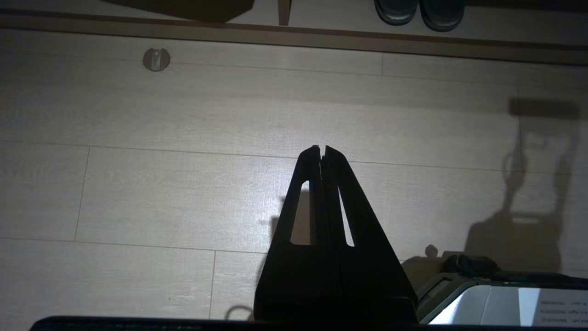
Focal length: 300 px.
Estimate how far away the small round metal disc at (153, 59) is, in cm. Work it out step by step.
True span ≈ 5.8 cm
Edges: (143, 59), (169, 59)
Span in pixels = 169 - 143 = 26 px
Depth = focal length * true span / span in pixels = 300 * 5.8 / 26 = 66.9 cm
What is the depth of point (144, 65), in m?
0.65
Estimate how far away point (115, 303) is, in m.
0.58
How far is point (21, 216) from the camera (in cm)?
60.4
